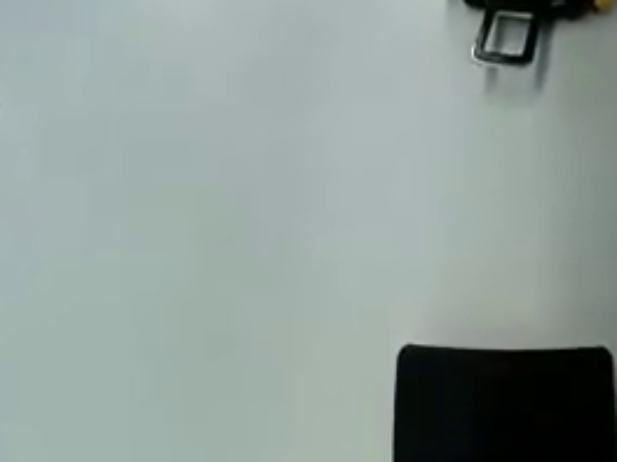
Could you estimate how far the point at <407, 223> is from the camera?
153 mm

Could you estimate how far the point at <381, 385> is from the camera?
136 mm

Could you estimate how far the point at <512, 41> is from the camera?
163 mm

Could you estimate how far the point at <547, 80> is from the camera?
157 mm

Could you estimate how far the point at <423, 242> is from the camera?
148 mm

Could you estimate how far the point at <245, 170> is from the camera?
187 mm

